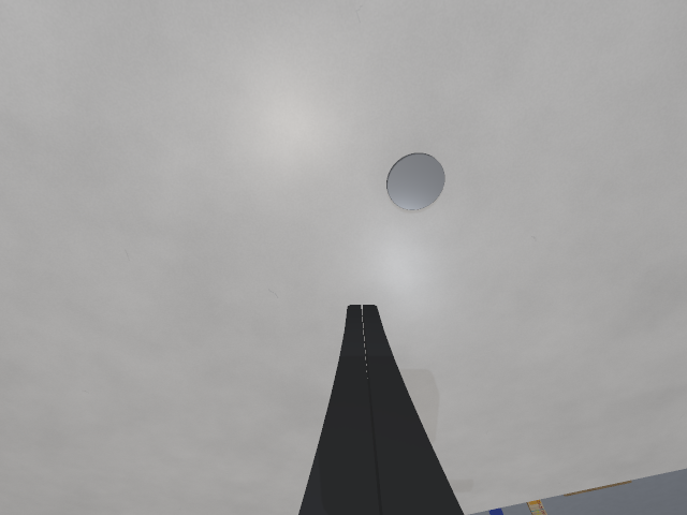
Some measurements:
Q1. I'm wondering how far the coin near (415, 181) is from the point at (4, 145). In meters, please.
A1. 0.151 m

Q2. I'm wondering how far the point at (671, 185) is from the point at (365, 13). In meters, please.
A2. 0.141 m

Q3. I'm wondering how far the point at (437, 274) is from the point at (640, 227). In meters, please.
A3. 0.091 m

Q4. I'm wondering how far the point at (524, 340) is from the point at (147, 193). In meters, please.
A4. 0.198 m

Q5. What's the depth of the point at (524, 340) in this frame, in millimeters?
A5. 181 mm

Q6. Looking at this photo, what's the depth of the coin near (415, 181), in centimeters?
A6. 12.8 cm

